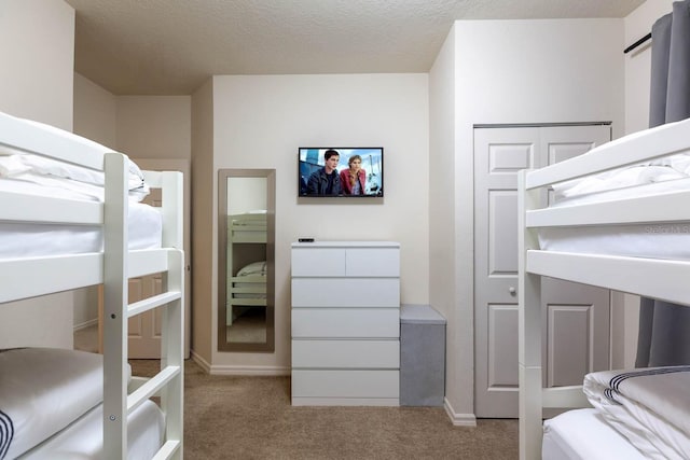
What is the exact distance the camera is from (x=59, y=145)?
777 mm

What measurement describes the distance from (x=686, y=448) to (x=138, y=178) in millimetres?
1609

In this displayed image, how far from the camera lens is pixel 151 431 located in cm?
113

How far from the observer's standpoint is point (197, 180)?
3.11m

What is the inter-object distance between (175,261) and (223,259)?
5.56 feet

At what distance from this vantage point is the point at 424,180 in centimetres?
286

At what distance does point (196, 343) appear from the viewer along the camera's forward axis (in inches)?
122

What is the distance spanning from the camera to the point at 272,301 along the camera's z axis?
2.86 m

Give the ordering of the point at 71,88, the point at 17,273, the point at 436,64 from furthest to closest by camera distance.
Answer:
the point at 436,64
the point at 71,88
the point at 17,273

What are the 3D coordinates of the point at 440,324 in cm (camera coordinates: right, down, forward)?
(68, 67, 232)

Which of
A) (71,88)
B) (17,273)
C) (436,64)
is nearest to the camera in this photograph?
(17,273)

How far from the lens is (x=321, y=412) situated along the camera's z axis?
224 cm

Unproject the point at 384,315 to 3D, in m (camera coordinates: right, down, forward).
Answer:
(0.28, 0.61, 2.34)

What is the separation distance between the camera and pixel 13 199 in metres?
0.64

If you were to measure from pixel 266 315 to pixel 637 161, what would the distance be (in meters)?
2.66

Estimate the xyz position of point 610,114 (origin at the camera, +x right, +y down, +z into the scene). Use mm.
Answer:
(1719, -746, 2115)

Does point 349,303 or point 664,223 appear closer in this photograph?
point 664,223

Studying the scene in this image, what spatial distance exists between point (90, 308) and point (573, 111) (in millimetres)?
4513

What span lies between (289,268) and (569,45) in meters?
2.59

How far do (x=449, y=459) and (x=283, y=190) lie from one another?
224 cm

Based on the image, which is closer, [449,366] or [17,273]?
[17,273]

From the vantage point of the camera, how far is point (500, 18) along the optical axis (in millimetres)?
2111

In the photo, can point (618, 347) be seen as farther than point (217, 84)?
No
